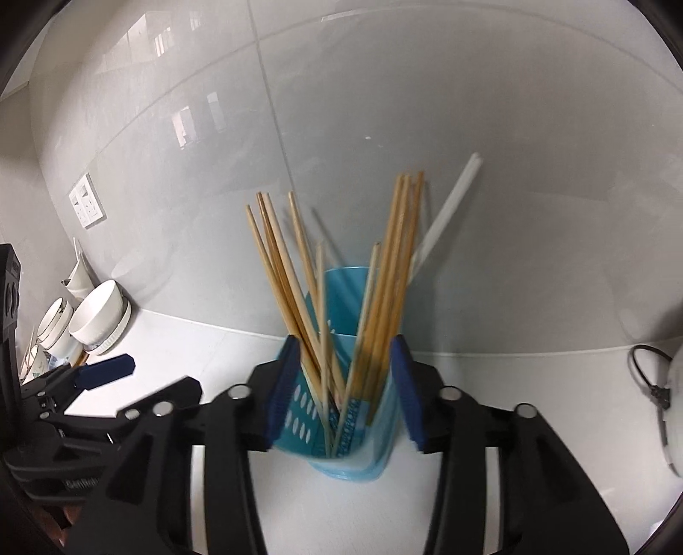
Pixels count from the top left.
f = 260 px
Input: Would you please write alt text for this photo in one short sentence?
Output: A gripper reaches toward a blue holder of thin sticks on a white counter.
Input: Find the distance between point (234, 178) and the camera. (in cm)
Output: Around 19.9 cm.
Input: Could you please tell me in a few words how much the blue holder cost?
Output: Sorry, the photo can't tell.
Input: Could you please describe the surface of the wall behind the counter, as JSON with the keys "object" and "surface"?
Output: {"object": "wall", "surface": "glossy grey tiles with thin seams"}
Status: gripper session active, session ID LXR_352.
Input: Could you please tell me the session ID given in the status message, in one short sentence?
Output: The session ID is LXR_352.
